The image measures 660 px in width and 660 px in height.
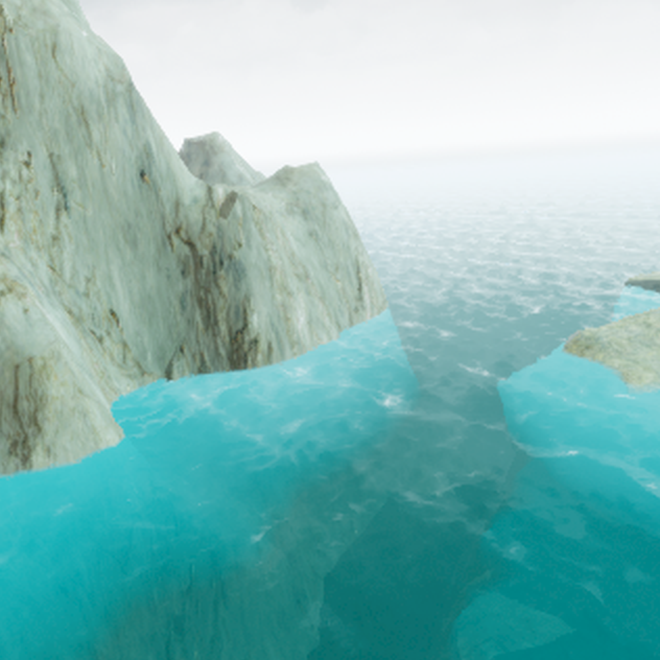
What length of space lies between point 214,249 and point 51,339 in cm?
823

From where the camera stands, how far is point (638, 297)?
35.6 meters

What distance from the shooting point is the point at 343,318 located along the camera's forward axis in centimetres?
2938

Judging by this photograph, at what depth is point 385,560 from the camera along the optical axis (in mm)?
25125

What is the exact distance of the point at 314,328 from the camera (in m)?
26.9

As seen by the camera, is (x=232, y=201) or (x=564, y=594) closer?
(x=564, y=594)

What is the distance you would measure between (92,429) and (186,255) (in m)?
8.57

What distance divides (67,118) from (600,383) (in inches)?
749

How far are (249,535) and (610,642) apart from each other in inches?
380

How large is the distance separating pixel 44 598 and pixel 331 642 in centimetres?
1066

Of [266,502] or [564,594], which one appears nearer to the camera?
[564,594]

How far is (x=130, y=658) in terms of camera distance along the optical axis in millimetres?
16352

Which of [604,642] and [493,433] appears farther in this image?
[493,433]

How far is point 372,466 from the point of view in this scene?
2744cm

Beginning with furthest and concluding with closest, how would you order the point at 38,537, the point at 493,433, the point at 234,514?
the point at 493,433 > the point at 234,514 > the point at 38,537

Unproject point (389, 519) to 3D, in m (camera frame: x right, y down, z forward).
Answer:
(2.27, 7.57, 26.46)

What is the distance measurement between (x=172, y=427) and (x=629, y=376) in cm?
1458

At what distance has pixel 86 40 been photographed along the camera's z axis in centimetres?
2280

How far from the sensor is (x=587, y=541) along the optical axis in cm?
2023

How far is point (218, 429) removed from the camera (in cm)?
2325

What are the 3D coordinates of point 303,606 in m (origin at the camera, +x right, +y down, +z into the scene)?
(-0.86, 9.22, 21.28)

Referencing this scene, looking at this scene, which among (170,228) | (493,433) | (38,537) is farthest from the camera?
(493,433)

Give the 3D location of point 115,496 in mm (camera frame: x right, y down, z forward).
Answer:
(-5913, 4565, 17326)
